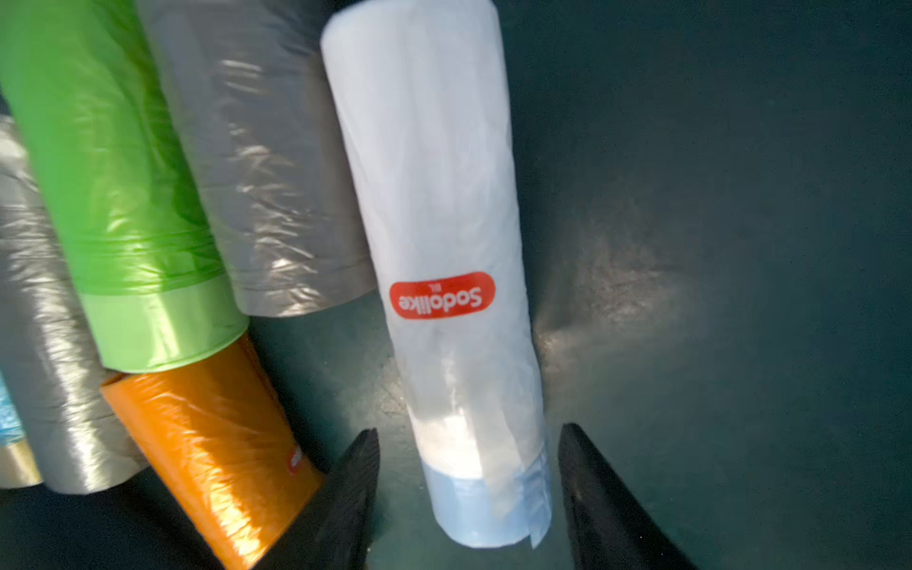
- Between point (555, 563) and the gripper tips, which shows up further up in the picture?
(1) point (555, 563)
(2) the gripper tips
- 2
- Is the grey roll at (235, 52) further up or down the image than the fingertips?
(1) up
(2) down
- 1
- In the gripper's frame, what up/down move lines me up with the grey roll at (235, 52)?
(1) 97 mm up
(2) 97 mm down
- 1
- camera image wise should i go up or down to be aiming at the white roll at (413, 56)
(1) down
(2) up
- 2
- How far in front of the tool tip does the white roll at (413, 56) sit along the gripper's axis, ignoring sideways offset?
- 15 mm.
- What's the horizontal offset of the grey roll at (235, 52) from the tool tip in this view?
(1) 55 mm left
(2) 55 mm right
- 1
